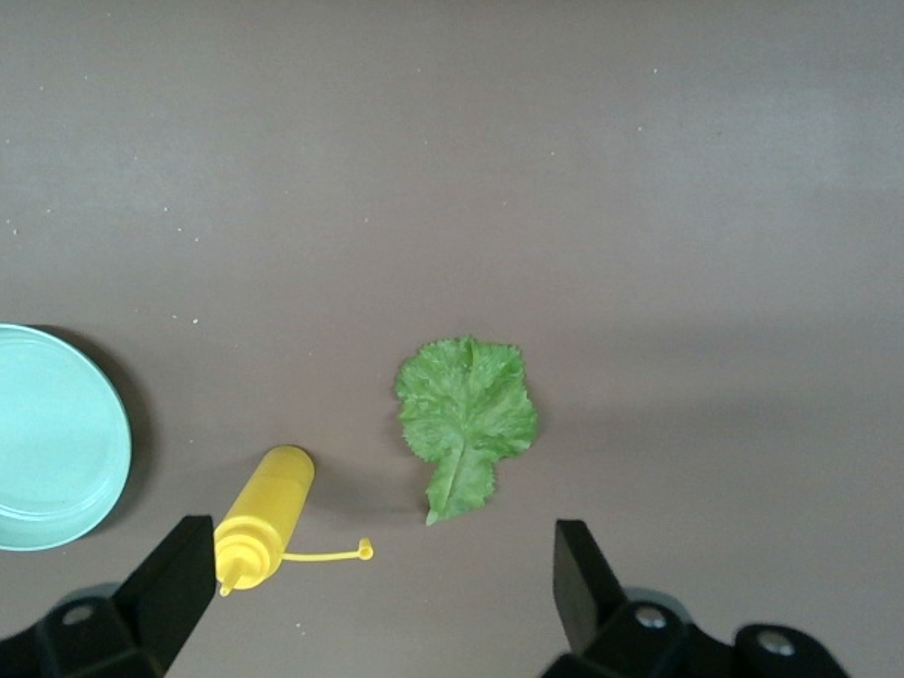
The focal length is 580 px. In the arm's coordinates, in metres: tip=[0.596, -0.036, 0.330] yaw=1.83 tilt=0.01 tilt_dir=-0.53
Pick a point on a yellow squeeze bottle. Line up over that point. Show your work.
Yellow squeeze bottle: pixel (253, 535)
Going straight down, the gripper lands at: (415, 343)
Gap right in the image ≈ -0.101 m
Gap up in the image ≈ -0.100 m
Image right, in the arm's axes = (cos(yaw), sin(yaw)) = (cos(1.83), sin(1.83)) = (-0.256, 0.967)
Image up, in the arm's axes = (-sin(yaw), cos(yaw)) = (-0.967, -0.256)
Move = gap right * image right + gap up * image up = -0.101 * (-0.256, 0.967) + (-0.100) * (-0.967, -0.256) = (0.123, -0.072) m
New position = tip + move = (0.596, -0.036) + (0.123, -0.072) = (0.719, -0.108) m
Length of the move = sqrt(0.123^2 + (-0.072)^2) = 0.143 m
Lined up already (within 0.02 m)? 0.143 >= 0.02, so no
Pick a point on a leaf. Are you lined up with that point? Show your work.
Leaf: pixel (470, 416)
Going straight down, the gripper lands at: (415, 343)
Gap right in the image ≈ 0.046 m
Gap up in the image ≈ -0.063 m
Image right, in the arm's axes = (cos(yaw), sin(yaw)) = (cos(1.83), sin(1.83)) = (-0.256, 0.967)
Image up, in the arm's axes = (-sin(yaw), cos(yaw)) = (-0.967, -0.256)
Move = gap right * image right + gap up * image up = 0.046 * (-0.256, 0.967) + (-0.063) * (-0.967, -0.256) = (0.049, 0.061) m
New position = tip + move = (0.596, -0.036) + (0.049, 0.061) = (0.645, 0.025) m
Length of the move = sqrt(0.049^2 + 0.061^2) = 0.078 m
Lined up (within 0.02 m)? 0.078 >= 0.02, so no
